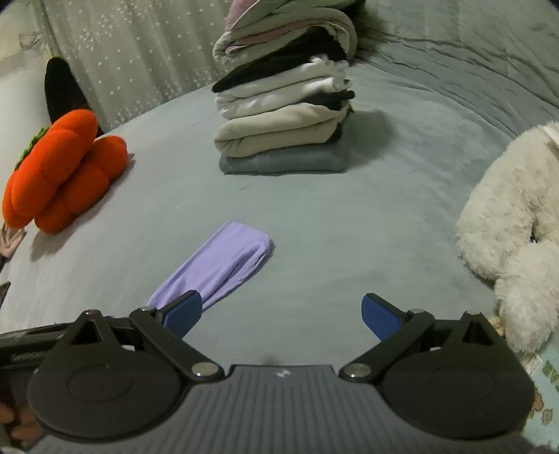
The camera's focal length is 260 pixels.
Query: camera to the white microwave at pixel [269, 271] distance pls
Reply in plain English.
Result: No white microwave in view, so I can't say.
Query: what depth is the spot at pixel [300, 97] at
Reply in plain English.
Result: Looks like 0.298 meters.
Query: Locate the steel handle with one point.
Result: The camera can't see the steel handle from here.
